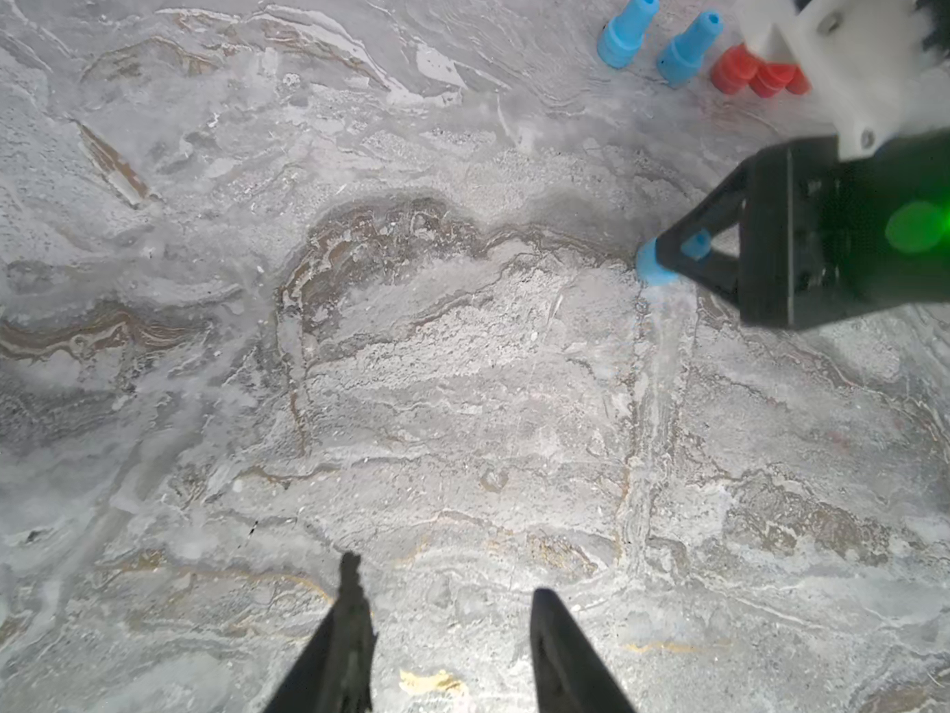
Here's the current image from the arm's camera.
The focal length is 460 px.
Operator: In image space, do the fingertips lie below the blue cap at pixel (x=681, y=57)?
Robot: Yes.
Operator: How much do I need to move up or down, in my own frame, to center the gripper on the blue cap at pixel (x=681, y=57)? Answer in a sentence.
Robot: On the wrist cam picture, the blue cap at pixel (x=681, y=57) is away from where the fingers aim, vertically, by 11.5 centimeters up.
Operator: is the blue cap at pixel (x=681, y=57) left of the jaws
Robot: No.
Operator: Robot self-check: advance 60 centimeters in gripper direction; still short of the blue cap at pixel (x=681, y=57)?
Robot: No.
